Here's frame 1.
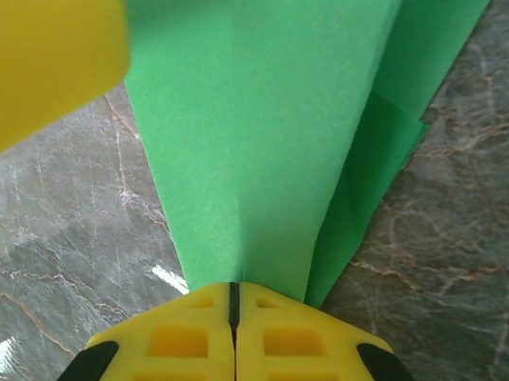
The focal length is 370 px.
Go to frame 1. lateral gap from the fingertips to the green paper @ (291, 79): right: 0.4 in
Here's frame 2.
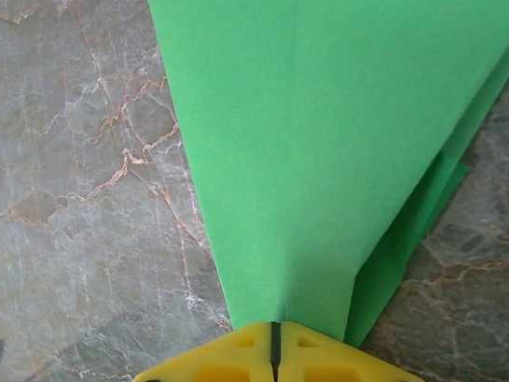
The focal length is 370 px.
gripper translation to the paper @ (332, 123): right: 0.4 in, up: 2.1 in, forward: 0.3 in
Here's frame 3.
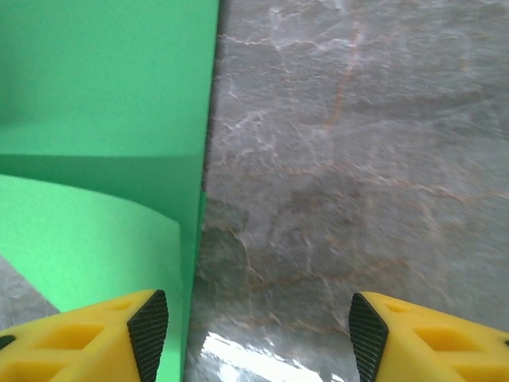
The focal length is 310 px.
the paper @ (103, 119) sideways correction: left: 2.7 in
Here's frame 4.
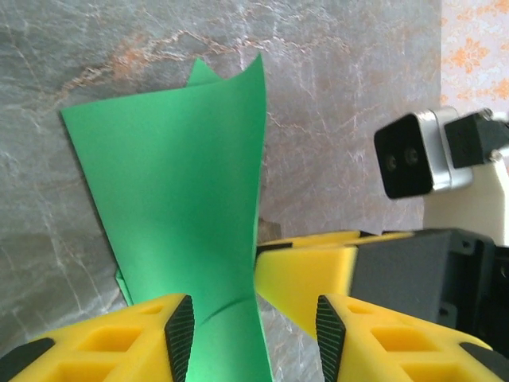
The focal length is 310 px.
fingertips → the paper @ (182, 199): 2.1 in
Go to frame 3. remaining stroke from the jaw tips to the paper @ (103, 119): 2.6 in
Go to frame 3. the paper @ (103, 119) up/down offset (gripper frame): up: 1.6 in
